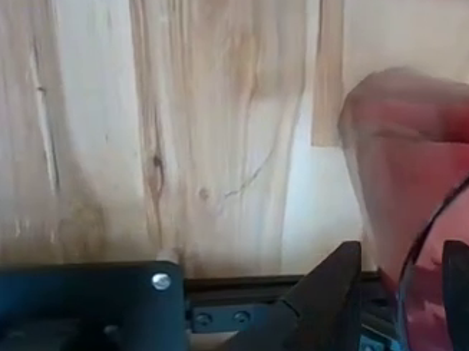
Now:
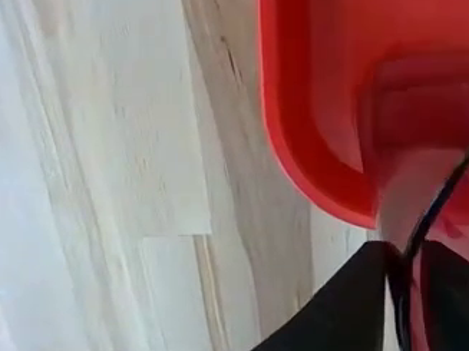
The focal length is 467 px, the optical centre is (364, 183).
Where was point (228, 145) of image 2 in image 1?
out of view
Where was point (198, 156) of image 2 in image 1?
out of view
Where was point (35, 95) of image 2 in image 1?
out of view
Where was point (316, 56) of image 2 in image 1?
out of view
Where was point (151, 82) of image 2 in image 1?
out of view
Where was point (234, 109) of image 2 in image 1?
out of view
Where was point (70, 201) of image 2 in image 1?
out of view
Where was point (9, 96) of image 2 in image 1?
out of view
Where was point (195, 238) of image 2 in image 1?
out of view
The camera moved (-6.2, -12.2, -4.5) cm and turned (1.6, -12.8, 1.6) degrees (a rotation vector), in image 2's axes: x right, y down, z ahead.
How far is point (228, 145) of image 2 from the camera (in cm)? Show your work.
Same point in image 1: out of view, so can't triangulate
Depth by eye ≈ 24.9 cm
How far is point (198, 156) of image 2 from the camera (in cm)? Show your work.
Same point in image 1: out of view, so can't triangulate
Depth by eye ≈ 25.0 cm
